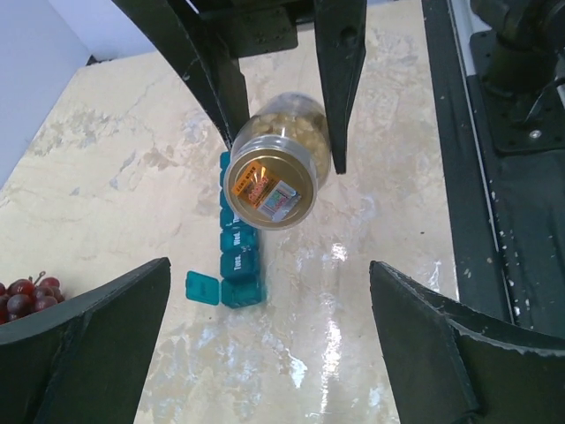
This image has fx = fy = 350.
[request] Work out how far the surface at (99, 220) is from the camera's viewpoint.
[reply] The camera is 48.0 cm from the surface at (99, 220).
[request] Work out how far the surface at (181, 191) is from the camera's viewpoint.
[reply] The camera is 46.3 cm from the surface at (181, 191).
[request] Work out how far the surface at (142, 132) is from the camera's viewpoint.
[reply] The camera is 55.7 cm from the surface at (142, 132).
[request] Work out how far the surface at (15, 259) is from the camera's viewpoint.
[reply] The camera is 48.8 cm from the surface at (15, 259).
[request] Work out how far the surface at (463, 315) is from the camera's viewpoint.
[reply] The camera is 8.9 cm from the surface at (463, 315).
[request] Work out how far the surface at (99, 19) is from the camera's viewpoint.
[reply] The camera is 70.9 cm from the surface at (99, 19).
